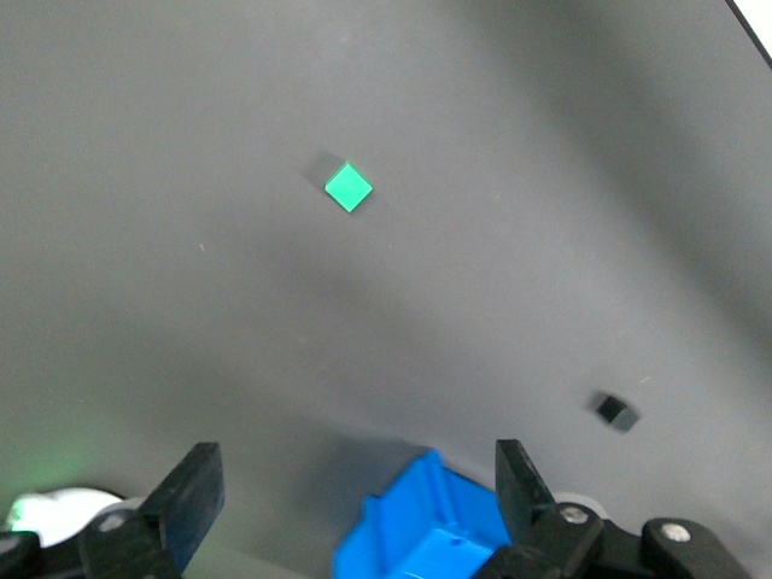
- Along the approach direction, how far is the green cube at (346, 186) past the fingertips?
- The green cube at (346, 186): 33.6 cm.
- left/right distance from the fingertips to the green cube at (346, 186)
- Something like 3.5 cm left.
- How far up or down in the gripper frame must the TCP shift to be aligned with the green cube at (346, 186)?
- Looks like 14.6 cm up.
